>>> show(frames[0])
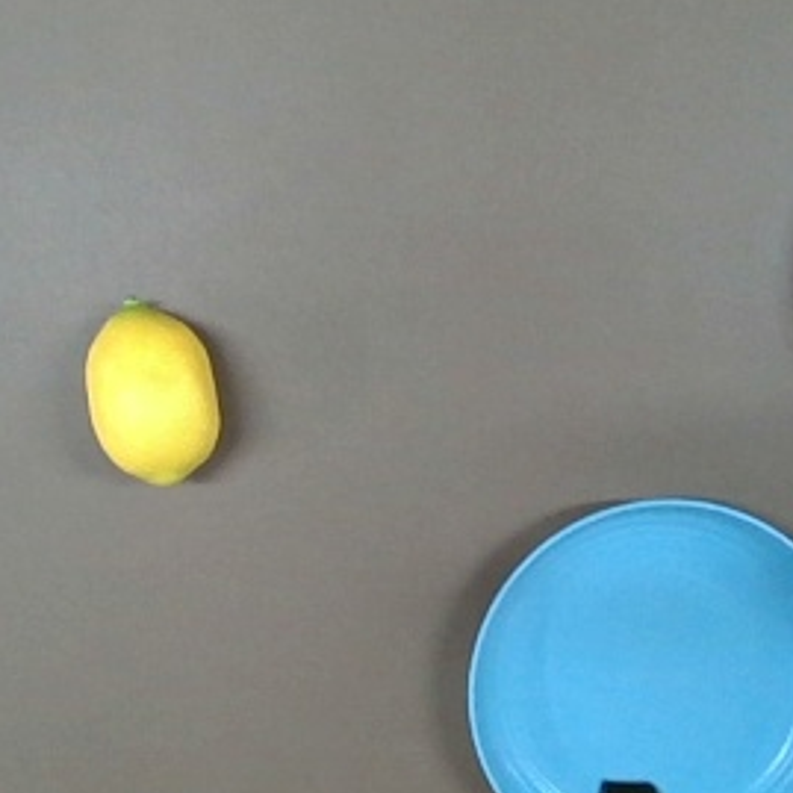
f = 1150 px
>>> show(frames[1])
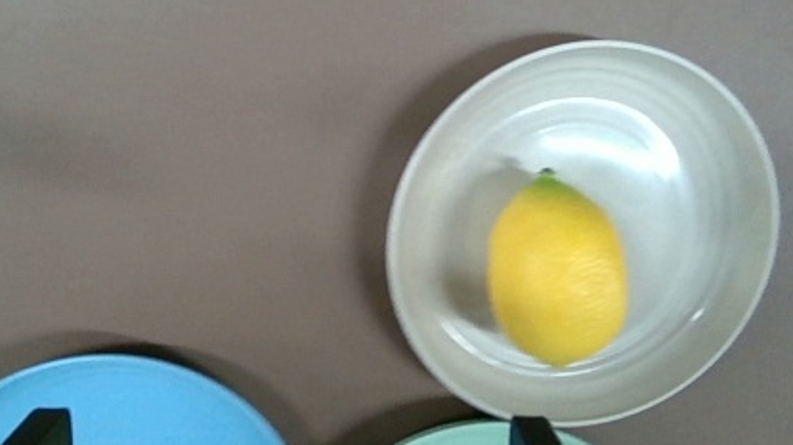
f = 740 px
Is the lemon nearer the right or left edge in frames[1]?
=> right
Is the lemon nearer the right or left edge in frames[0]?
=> left
